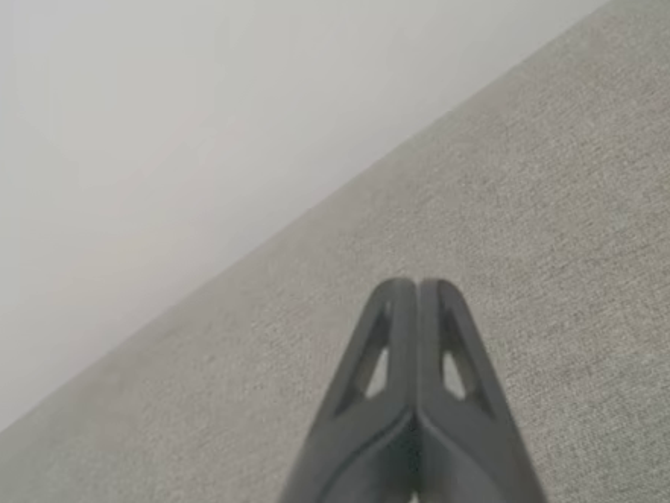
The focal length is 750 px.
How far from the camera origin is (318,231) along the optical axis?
438 millimetres

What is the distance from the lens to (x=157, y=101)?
563 mm

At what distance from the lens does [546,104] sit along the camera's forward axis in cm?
35.1

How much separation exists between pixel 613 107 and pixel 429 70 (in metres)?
0.27

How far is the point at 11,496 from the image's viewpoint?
0.51 m

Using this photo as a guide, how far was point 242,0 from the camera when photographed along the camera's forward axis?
0.53 m

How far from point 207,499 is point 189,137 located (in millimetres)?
314

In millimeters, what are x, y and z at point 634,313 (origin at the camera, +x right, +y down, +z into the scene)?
(94, 20, 231)

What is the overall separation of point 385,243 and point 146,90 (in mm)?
276

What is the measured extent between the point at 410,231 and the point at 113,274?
13.49 inches

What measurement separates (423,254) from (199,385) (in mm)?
150

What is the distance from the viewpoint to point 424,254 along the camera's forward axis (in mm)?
336

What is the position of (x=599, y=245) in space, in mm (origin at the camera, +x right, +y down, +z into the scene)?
(94, -2, 260)

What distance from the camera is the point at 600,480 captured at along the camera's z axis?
20.8cm

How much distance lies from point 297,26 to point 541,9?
7.26 inches

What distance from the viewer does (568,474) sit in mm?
216

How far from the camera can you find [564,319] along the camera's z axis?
0.25 m

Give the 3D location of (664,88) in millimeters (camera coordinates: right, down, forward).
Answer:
(135, -66, 292)
